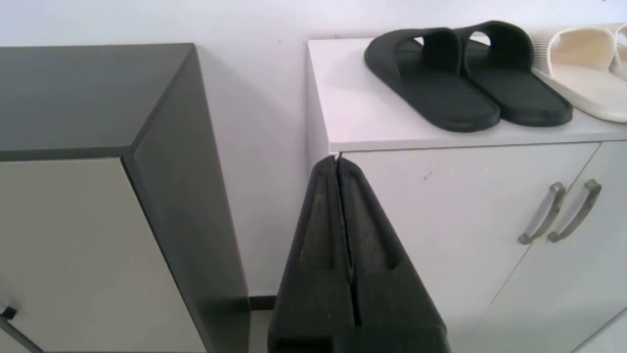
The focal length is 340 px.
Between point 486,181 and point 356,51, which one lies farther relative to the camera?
point 356,51

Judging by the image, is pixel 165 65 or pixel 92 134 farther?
pixel 165 65

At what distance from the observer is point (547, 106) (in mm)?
316

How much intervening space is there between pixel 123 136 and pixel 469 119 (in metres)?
0.31

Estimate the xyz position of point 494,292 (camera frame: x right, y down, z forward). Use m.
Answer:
(0.252, 0.161, 0.462)

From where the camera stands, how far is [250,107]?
0.53 metres

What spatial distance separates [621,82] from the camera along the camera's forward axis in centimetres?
37.9

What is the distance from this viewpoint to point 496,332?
1.804ft

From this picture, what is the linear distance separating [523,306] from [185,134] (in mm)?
540

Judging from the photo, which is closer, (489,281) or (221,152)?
(489,281)

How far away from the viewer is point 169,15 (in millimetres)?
432

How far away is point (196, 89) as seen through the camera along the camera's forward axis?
0.46m

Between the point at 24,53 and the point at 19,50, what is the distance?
0.01 m

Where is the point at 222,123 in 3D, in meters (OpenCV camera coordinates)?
(-0.148, -0.086, 0.543)

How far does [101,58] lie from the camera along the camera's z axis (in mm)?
404

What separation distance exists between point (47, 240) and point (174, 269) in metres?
0.13

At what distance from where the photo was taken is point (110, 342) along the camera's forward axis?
1.554 ft

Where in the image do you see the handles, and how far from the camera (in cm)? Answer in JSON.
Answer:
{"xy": [548, 221], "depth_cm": 35.4}
